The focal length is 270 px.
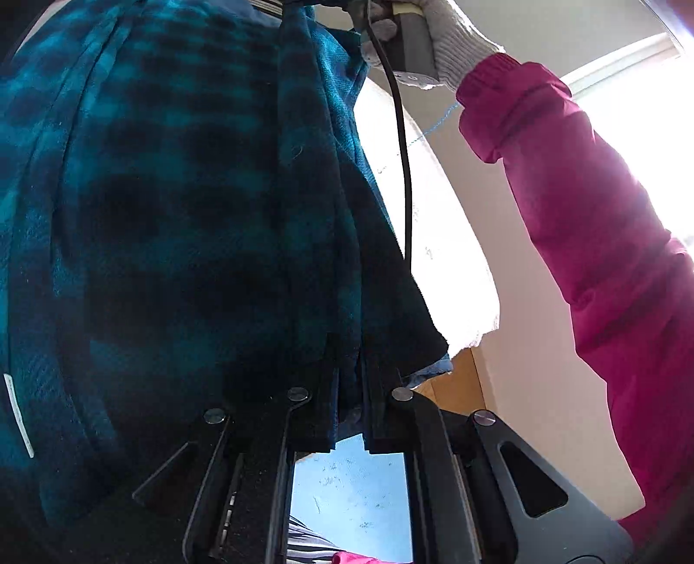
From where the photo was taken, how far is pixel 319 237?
5.04 inches

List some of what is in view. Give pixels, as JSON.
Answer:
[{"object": "pink sleeve", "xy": [585, 226]}]

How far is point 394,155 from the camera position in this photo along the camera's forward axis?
0.42 m

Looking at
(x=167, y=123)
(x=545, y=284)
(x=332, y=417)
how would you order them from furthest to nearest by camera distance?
(x=545, y=284) > (x=167, y=123) > (x=332, y=417)

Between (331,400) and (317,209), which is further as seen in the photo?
(317,209)

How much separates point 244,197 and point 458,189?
1.14 metres

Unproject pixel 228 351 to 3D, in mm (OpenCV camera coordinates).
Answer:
(-51, 34, 104)

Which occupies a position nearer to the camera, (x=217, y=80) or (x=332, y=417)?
(x=332, y=417)

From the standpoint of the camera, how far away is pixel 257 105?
17.3 centimetres

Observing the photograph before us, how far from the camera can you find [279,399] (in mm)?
76

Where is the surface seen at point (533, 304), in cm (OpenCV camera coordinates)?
(72.8, 12.2, 85.5)

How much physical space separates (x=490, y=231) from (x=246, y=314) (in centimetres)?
109.6

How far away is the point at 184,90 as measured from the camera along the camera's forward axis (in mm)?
133

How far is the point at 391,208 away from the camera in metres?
0.33

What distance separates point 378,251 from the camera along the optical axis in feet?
0.43

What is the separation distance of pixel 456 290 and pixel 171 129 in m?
0.38

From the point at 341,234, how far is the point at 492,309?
47.4cm

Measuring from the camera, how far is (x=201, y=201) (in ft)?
0.40
